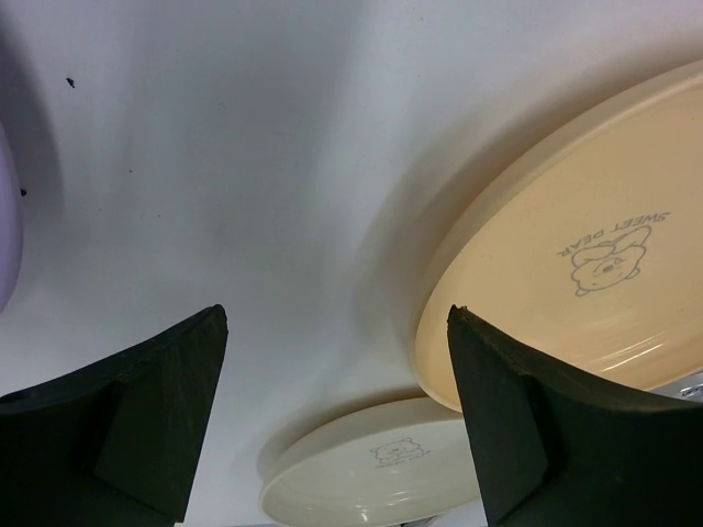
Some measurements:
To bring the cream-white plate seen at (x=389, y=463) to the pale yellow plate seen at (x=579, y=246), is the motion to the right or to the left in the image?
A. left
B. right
B
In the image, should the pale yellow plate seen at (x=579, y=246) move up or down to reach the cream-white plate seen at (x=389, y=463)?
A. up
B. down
B
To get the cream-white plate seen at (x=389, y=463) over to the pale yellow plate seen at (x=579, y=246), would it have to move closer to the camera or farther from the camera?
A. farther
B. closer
B
